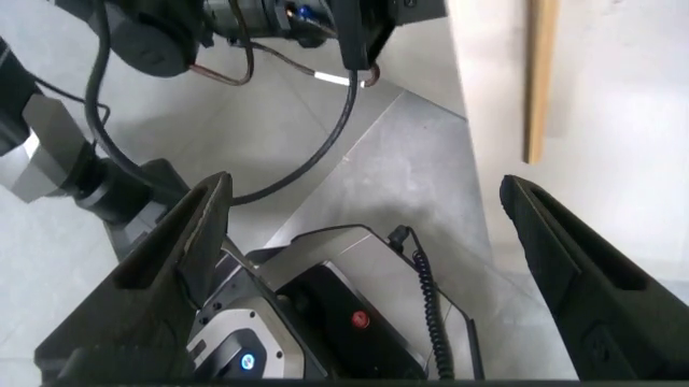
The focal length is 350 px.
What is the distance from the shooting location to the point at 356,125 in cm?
97.2

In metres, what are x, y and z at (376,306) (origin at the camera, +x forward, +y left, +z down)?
(0.624, -0.058, 0.213)

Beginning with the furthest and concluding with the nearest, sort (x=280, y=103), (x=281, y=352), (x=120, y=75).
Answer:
(x=280, y=103) > (x=120, y=75) > (x=281, y=352)

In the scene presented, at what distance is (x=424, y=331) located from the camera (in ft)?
1.956

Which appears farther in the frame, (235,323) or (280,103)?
(280,103)

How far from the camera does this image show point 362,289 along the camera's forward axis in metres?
0.639

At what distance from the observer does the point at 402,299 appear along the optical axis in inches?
24.70

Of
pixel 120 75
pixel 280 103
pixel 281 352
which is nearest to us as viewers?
pixel 281 352

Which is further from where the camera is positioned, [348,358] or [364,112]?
[364,112]

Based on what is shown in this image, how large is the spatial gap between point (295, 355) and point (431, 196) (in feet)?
1.775

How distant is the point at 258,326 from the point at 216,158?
0.454m

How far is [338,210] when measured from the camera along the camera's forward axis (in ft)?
3.141

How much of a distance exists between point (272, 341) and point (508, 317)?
1.636ft

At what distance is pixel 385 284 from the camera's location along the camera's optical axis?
2.102ft

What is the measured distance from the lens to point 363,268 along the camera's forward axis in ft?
2.143

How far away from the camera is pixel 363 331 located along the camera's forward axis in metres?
0.604

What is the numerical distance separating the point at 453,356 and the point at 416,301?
106 millimetres

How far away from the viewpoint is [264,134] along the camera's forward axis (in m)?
0.811

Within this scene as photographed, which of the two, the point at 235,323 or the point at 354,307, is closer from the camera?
the point at 235,323

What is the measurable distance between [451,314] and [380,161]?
1.511ft

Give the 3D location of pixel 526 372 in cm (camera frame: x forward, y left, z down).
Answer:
(63.8, -34.1, 34.4)

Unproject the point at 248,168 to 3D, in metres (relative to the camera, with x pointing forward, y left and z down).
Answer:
(0.838, 0.232, -0.051)

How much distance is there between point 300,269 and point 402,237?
0.205 meters
